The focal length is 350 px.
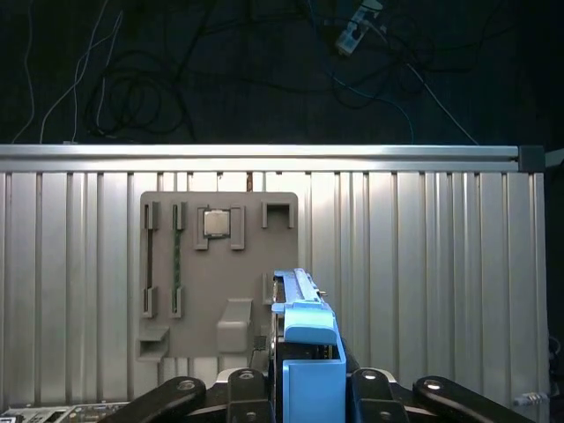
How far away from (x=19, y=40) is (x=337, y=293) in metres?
1.54

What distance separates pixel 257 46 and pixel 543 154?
43.25 inches

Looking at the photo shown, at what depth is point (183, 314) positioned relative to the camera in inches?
17.91

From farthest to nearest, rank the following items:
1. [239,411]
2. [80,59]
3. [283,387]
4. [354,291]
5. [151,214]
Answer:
[80,59]
[354,291]
[151,214]
[283,387]
[239,411]

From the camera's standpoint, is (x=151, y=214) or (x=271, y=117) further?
(x=271, y=117)

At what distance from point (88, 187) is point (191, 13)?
44.01 inches

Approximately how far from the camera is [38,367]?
45.3 centimetres

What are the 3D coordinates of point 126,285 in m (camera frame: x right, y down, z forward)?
(-0.207, 0.092, 0.461)

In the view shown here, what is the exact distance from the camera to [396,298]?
477mm

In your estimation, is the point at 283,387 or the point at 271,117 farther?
the point at 271,117

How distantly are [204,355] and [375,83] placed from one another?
1212 mm

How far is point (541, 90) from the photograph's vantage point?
1361 millimetres

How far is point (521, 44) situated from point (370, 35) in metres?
0.60

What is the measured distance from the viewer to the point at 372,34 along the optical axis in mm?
1333

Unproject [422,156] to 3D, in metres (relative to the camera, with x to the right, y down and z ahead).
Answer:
(0.196, -0.083, 0.484)

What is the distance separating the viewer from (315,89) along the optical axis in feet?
4.35

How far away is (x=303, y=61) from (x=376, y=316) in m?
1.12

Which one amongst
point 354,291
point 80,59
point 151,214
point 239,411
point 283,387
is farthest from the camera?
point 80,59

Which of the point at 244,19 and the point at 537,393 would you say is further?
the point at 244,19

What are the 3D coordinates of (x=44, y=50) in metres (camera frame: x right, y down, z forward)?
(-0.893, -0.622, 1.295)

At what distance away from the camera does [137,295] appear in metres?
0.46

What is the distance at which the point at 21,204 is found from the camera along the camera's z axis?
0.46 m

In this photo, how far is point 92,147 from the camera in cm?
46.2
